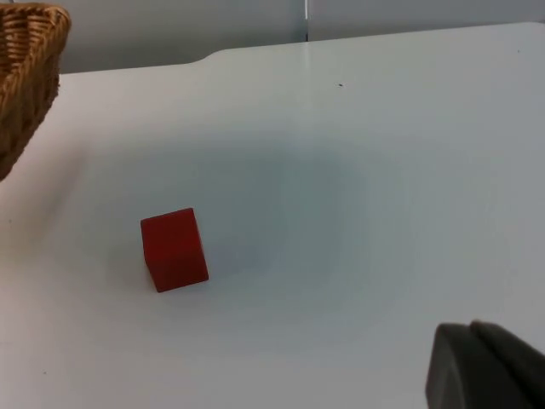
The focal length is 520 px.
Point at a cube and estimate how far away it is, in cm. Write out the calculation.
Position in the image: (174, 249)
Opposite edges: (164, 214), (182, 286)
Span in the image = √((182 - 164)² + (286 - 214)²) = 74 px
True span ≈ 6.8 cm
Distance = focal length × true span / span in the image = 520 × 6.8 / 74 = 47.8 cm
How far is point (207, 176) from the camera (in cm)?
57.9
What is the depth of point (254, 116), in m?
0.65
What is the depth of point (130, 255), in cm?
50.8
